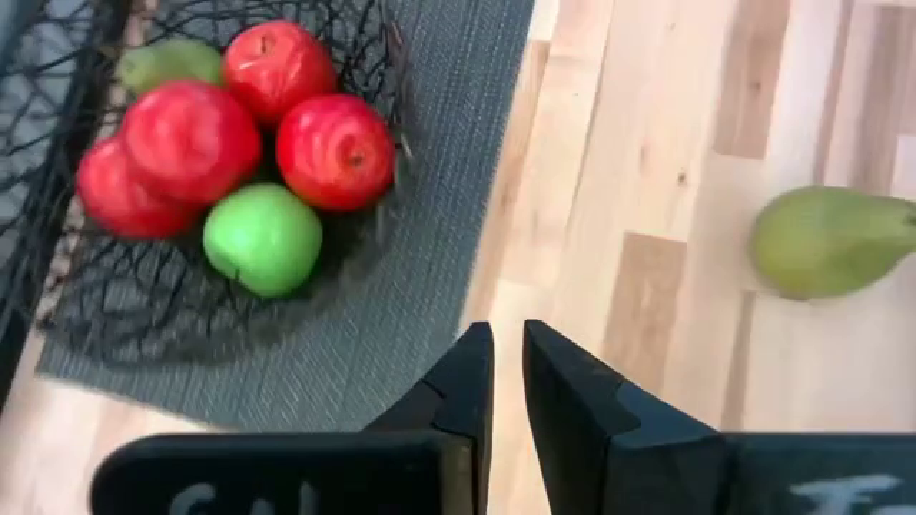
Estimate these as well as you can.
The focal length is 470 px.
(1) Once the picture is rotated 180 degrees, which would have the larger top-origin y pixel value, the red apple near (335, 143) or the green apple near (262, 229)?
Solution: the red apple
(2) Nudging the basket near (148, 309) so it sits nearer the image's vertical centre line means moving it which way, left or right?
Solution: right
